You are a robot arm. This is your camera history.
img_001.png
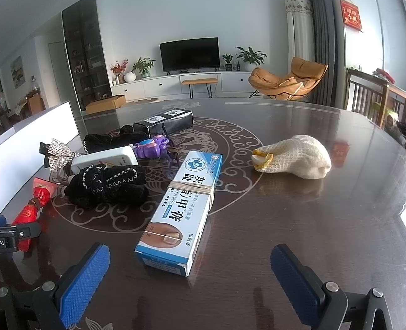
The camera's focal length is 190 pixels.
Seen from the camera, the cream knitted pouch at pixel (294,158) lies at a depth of 0.221m.
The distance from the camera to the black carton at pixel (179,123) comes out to 0.388m.
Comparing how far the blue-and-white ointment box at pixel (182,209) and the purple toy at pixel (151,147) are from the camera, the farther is the purple toy.
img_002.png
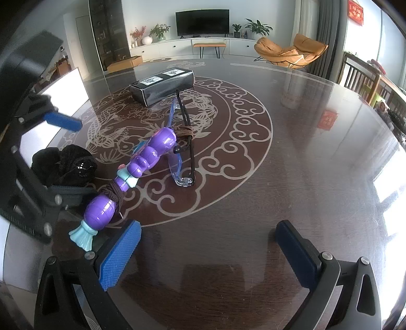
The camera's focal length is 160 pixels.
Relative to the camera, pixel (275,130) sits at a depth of 0.198m.
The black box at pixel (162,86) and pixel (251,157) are 0.202m apart.
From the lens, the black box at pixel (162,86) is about 0.257m away.
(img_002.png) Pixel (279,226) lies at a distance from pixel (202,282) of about 0.071m.
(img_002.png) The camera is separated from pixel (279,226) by 0.103m.
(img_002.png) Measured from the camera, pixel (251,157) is 0.169m away.
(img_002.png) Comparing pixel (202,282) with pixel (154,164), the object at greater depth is pixel (154,164).
